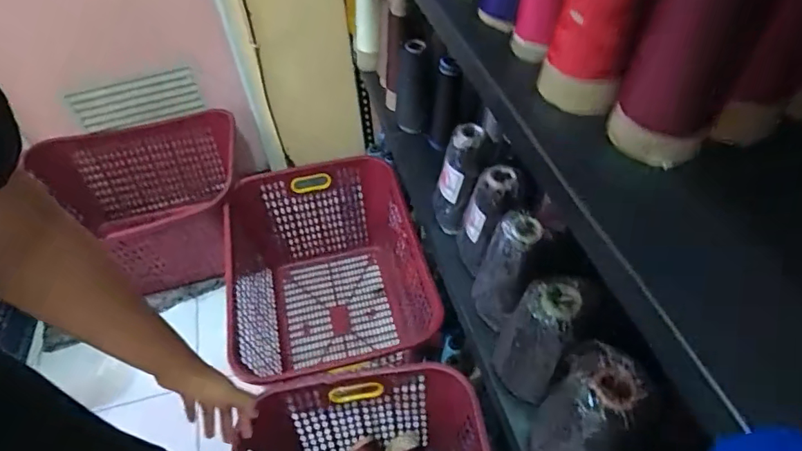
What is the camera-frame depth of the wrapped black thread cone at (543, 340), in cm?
59.9
